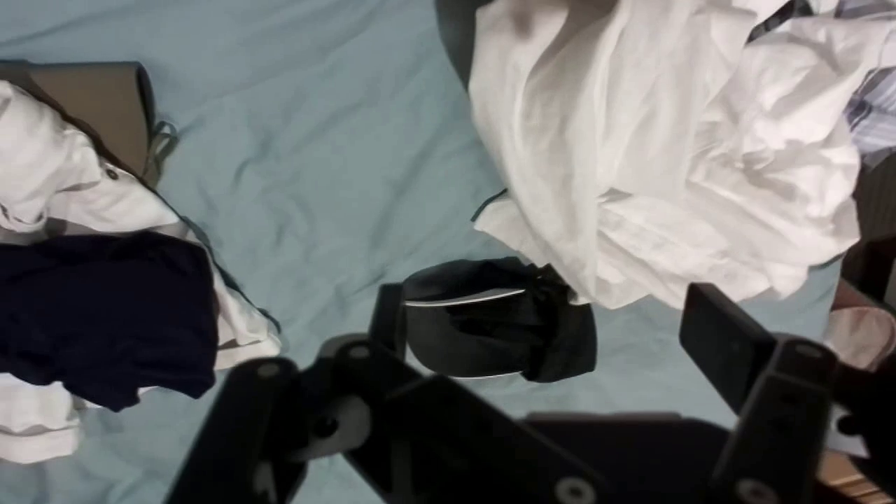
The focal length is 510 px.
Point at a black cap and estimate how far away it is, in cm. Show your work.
Location: (490, 325)
Endpoints: (496, 376), (502, 258)
Size in the image = √((502 - 496)² + (376 - 258)²) = 118 px
Real size ≈ 14.0 cm
Depth = focal length · real size / size in the image = 510 · 14.0 / 118 = 60.5 cm
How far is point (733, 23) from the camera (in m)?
0.32
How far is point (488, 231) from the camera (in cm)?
51.9
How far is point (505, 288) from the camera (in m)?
0.55
